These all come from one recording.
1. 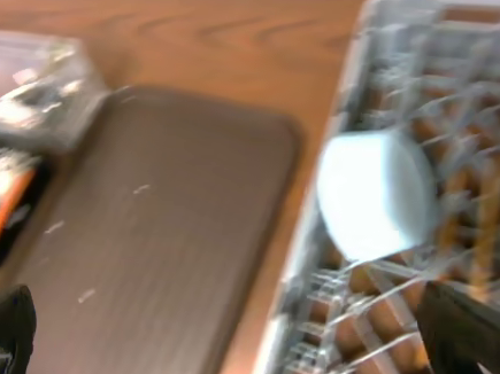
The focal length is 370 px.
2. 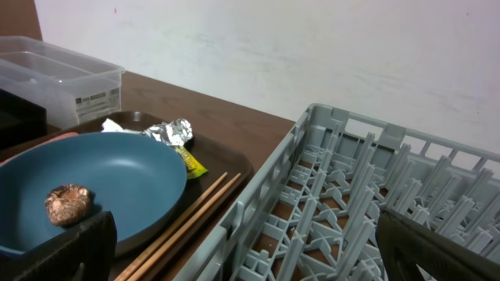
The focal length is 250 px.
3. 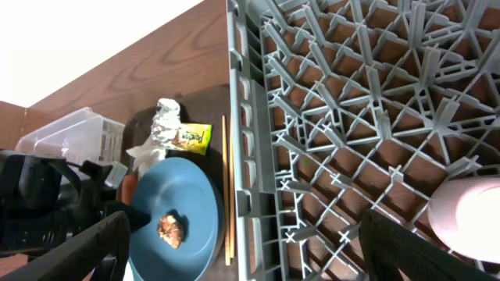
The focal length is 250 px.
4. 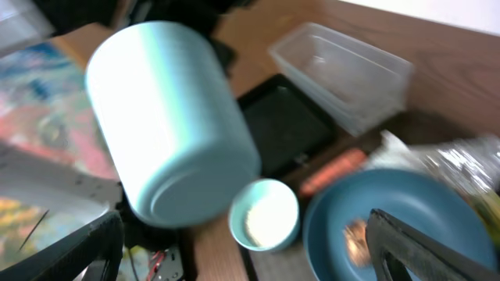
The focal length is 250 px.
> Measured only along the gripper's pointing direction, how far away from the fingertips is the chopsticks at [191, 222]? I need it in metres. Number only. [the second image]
0.161
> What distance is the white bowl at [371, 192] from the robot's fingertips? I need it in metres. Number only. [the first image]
0.220
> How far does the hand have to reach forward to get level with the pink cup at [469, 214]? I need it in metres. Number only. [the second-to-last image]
0.067
